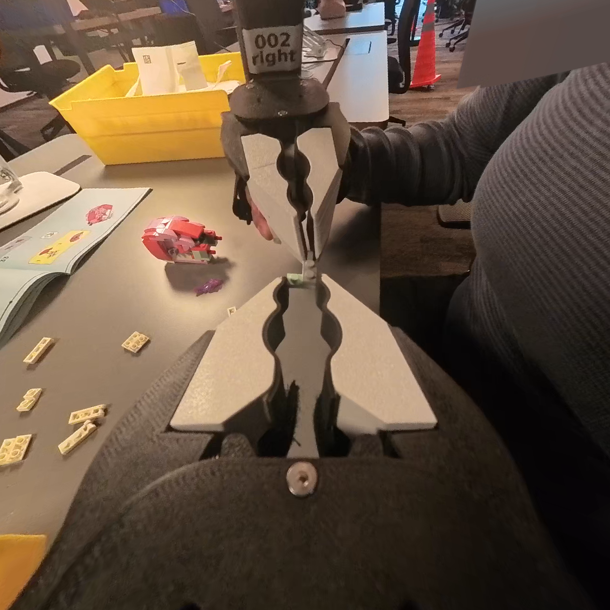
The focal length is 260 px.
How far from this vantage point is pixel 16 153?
2079 mm

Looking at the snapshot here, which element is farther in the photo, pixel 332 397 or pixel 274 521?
pixel 332 397

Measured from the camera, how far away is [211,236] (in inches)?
11.06

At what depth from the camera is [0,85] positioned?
6.924 ft

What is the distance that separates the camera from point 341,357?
8.3 cm

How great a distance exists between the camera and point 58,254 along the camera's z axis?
0.308 meters

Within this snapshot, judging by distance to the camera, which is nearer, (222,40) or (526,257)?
(526,257)

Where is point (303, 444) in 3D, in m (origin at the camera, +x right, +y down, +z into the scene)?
(-0.001, 0.094, 0.171)

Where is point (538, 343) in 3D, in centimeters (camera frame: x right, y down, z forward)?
(15.8, 2.6, 17.3)

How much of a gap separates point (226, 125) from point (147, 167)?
39.2 cm

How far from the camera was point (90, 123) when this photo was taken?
421 mm

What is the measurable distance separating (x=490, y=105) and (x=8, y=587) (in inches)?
18.48

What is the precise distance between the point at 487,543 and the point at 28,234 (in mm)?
526

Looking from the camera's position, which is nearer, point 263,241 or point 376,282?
point 376,282

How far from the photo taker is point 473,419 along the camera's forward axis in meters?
0.065

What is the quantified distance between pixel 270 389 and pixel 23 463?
225 mm

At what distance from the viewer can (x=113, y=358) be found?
223 mm
